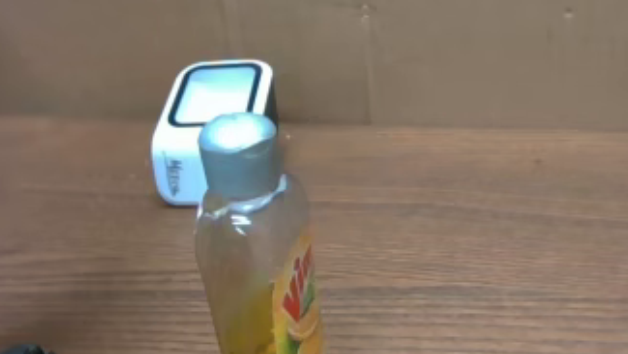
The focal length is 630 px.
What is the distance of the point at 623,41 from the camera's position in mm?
536

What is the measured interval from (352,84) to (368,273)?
26.8 cm

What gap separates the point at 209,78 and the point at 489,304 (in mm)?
322

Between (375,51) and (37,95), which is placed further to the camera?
(37,95)

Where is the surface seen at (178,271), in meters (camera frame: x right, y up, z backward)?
(-0.093, -0.066, -0.457)

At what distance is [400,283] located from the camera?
16.24 inches

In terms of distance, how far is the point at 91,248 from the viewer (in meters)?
0.502

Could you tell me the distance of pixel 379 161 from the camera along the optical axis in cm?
57.8

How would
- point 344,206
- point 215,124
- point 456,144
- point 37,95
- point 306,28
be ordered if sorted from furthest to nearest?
point 37,95
point 306,28
point 456,144
point 344,206
point 215,124

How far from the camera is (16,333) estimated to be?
1.378ft

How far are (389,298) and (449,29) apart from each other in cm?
29.7

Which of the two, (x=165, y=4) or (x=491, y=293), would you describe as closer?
(x=491, y=293)

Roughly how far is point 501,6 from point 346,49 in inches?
6.22

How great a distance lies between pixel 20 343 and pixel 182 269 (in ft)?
0.349

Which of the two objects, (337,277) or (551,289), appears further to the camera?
(337,277)

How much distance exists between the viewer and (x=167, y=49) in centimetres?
69.4

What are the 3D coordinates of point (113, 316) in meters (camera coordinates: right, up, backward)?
(-0.127, -0.089, -0.423)

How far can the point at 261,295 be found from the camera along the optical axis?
0.266 m

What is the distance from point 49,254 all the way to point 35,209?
0.085 meters

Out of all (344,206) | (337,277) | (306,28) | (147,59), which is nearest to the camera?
(337,277)

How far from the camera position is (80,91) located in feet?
2.495

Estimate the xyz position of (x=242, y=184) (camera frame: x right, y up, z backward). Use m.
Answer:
(-0.027, -0.003, -0.252)

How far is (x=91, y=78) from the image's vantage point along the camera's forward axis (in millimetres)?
745
